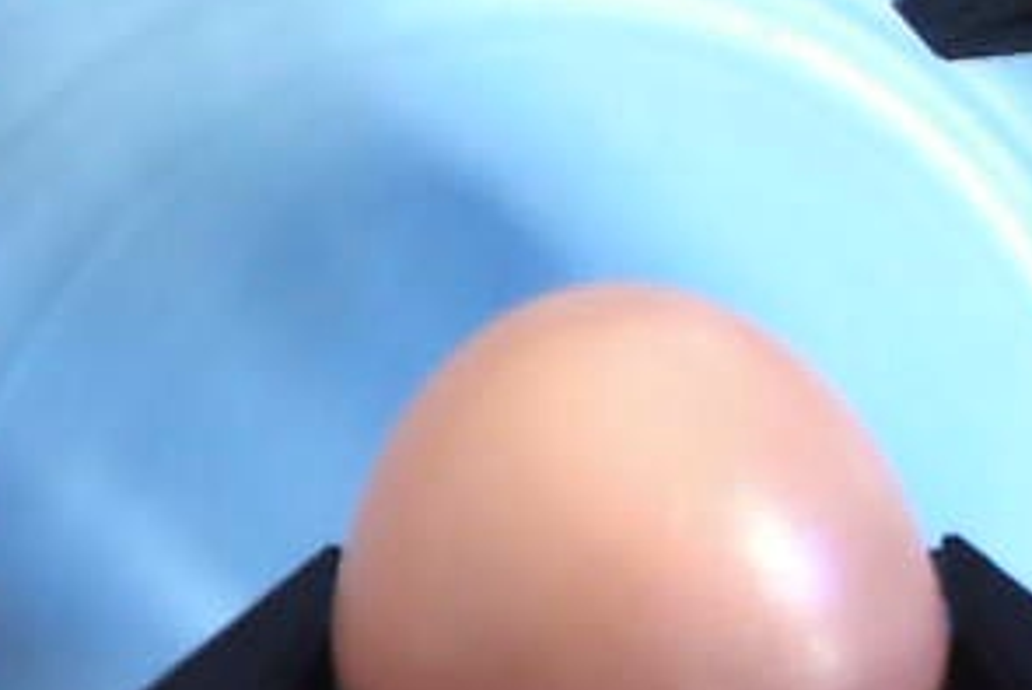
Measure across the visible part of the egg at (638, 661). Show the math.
True size ~ 3.9 cm
Edges: (337, 661), (946, 661)
Size in the image = 946 - 337 = 609 px
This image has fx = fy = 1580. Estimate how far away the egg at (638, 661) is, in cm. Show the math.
Distance = focal length * true size / size in the image = 1580 * 3.9 / 609 = 10.1 cm
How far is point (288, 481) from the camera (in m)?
0.191
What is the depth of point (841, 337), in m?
0.218
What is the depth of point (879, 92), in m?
0.220
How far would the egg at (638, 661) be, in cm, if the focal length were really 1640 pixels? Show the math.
Distance = focal length * true size / size in the image = 1640 * 3.9 / 609 = 10.5 cm
